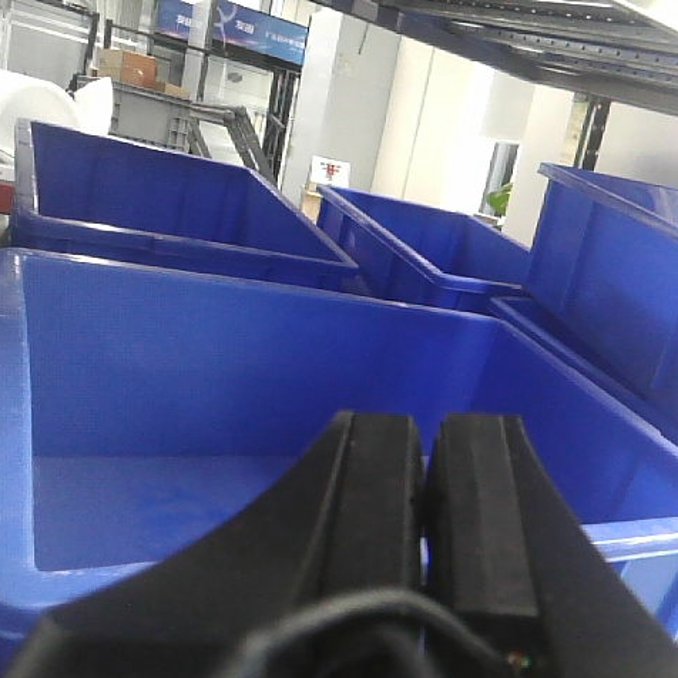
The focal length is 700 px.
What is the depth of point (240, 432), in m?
0.65
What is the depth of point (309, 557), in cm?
7.7
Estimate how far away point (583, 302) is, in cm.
82.9
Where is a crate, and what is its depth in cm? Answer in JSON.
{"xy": [107, 198], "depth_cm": 105.3}
